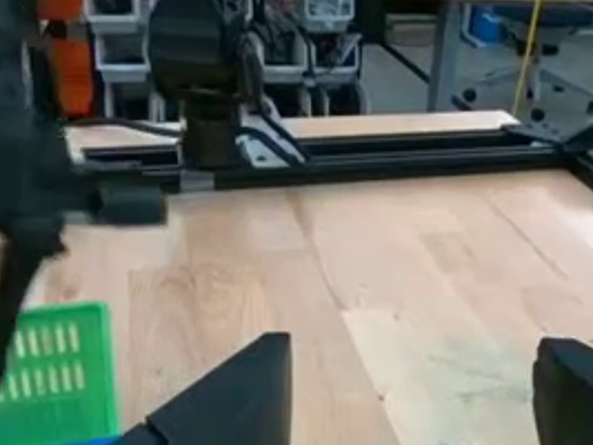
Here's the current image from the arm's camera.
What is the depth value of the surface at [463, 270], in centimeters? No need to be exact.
about 55 centimeters
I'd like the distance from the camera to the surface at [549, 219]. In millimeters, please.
about 630 millimeters
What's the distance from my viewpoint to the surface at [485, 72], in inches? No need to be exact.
about 143 inches
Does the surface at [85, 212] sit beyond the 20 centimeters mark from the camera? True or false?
true
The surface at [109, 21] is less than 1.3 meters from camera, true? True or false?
false
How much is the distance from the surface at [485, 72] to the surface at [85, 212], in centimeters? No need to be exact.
about 354 centimeters
